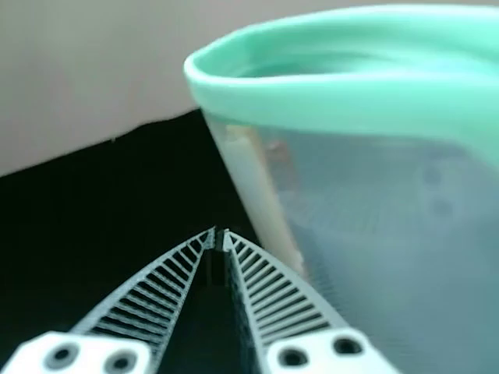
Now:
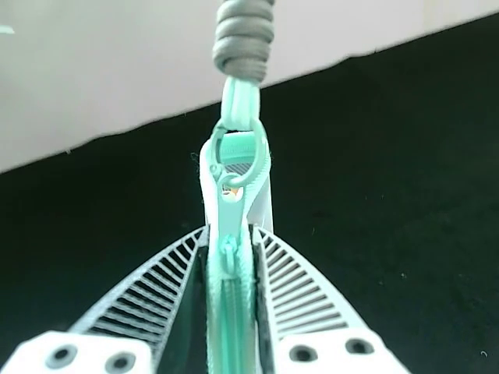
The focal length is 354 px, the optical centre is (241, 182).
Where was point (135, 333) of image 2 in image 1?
on the gripper
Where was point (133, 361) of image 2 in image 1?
on the gripper
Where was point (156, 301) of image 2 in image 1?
on the gripper
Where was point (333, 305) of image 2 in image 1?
on the gripper
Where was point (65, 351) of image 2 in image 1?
on the gripper
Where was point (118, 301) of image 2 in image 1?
on the gripper
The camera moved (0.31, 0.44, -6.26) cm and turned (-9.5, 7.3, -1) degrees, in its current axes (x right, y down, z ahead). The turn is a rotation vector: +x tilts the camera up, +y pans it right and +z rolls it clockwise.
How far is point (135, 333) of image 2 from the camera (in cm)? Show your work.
Same point in image 1: it moves with the camera, so can't triangulate
Depth ≈ 8.4 cm
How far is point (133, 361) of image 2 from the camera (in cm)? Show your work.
Same point in image 1: it moves with the camera, so can't triangulate
Depth ≈ 7.1 cm
